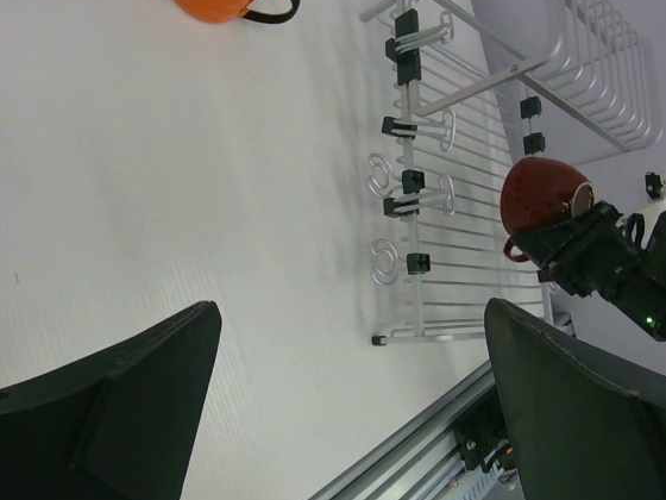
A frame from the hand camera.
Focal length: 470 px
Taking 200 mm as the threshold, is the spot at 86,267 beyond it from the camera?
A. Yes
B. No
A. Yes

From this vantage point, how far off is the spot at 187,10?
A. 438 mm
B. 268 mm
A. 438 mm

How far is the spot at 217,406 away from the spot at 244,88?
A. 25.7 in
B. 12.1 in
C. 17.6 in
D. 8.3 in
B. 12.1 in

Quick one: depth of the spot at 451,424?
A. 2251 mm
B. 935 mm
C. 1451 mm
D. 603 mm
D. 603 mm

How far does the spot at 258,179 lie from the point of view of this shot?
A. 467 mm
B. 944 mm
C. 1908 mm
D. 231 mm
A. 467 mm

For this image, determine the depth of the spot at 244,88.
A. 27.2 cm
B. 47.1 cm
B. 47.1 cm

